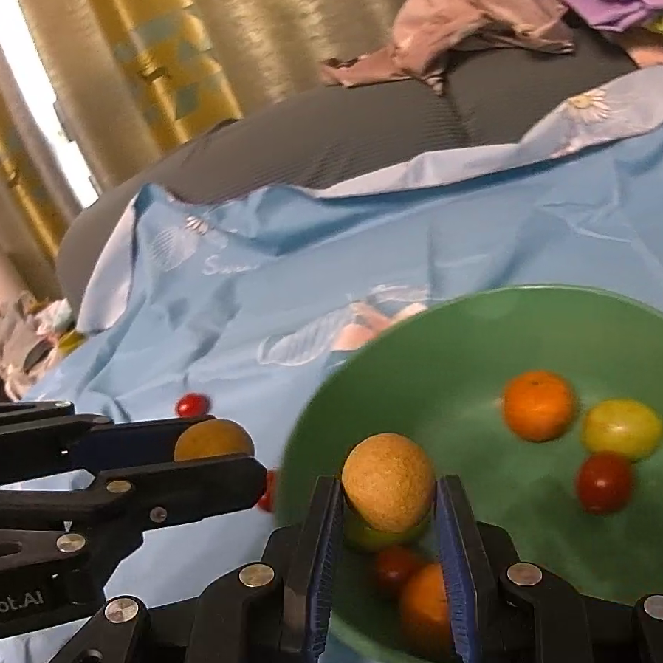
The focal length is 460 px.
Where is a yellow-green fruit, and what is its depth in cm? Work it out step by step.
Location: (389, 480)
Endpoints: (360, 442), (421, 520)
Size in the image = sqrt((421 - 360)**2 + (520 - 442)**2) = 99 px
Real size ~ 2.6 cm
Distance from the camera = focal length * real size / size in the image = 460 * 2.6 / 99 = 12.1 cm
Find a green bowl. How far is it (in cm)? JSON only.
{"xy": [430, 380], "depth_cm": 27.3}
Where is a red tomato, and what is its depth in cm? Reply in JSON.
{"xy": [606, 473], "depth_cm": 19.7}
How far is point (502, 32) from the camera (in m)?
0.476
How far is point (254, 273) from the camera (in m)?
0.597
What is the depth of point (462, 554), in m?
0.087
